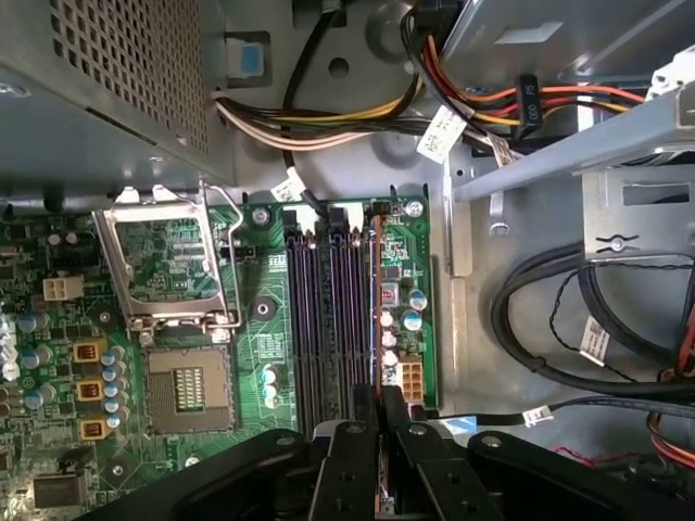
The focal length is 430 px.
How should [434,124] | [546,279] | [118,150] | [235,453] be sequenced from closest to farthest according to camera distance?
[235,453]
[118,150]
[434,124]
[546,279]

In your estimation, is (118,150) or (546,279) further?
(546,279)

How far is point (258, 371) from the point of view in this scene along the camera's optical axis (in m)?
0.205

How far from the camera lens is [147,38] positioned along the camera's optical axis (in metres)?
0.116

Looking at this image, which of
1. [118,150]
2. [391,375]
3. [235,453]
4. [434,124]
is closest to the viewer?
[235,453]

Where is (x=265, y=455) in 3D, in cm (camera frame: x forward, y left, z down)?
(9.8, 1.9, 4.4)

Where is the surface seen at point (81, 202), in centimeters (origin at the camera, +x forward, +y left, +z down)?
(20.7, 12.9, -3.1)

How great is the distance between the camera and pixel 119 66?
0.328ft

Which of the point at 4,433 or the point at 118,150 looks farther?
the point at 4,433

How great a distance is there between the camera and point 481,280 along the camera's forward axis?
0.218 m

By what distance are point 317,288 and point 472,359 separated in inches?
3.54

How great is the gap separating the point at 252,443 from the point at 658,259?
160mm

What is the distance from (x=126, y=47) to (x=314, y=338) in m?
0.135

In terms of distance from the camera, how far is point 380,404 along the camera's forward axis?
14.9 cm

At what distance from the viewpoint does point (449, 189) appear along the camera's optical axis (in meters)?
0.207

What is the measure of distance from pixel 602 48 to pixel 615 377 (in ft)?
0.515

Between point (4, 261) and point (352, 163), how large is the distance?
0.556 feet

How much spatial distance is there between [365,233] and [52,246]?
145mm

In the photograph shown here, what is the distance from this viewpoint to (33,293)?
19.9 cm

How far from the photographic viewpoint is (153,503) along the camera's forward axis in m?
0.079

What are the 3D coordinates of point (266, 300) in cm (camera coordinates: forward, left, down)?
(20.3, 3.9, 1.6)

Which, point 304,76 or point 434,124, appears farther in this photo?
point 304,76

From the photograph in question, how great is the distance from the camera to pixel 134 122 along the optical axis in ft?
0.349
